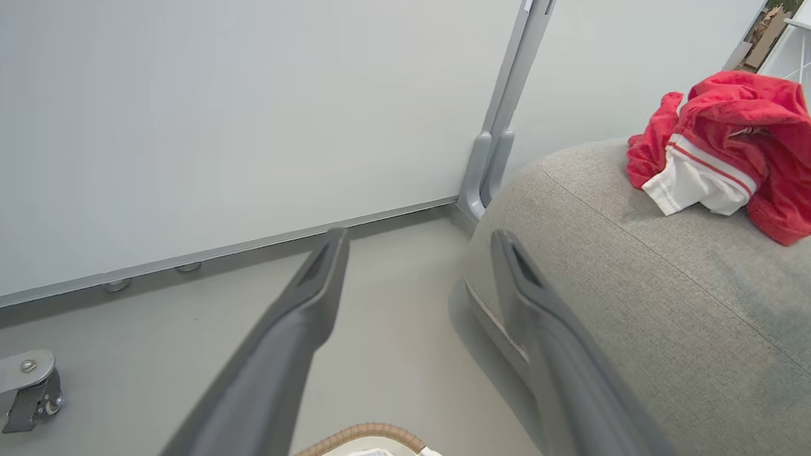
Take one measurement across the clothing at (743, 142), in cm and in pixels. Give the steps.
Real span ≈ 14.4 cm
Opposite edges: (725, 215), (760, 75)
Span in the image = √((760 - 725)² + (215 - 75)²) = 144 px
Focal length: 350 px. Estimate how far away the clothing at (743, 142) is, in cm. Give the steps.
Distance from the camera = focal length · real span / span in the image = 350 · 14.4 / 144 = 35.0 cm
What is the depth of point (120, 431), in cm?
41.4
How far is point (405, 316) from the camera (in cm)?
62.6
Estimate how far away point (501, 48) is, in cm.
63.1
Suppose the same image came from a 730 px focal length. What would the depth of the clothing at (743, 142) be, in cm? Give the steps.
Distance from the camera = focal length · real span / span in the image = 730 · 14.4 / 144 = 73.0 cm
